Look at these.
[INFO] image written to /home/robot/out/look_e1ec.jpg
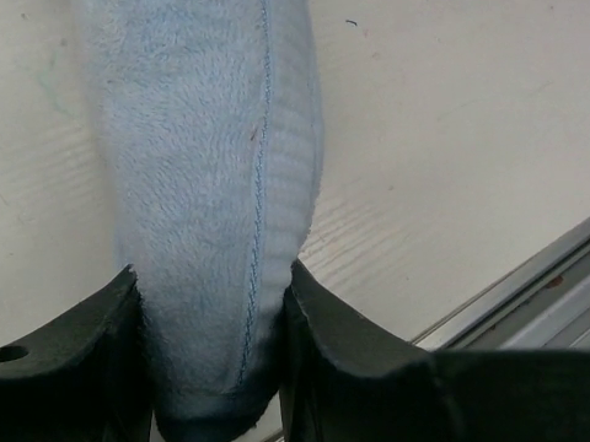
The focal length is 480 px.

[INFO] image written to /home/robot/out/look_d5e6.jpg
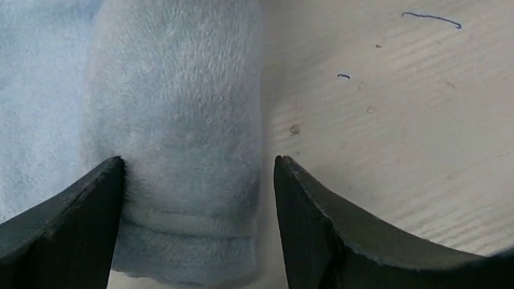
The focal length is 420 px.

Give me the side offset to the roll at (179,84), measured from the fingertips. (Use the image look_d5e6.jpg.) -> Estimate: 0.2 centimetres to the left.
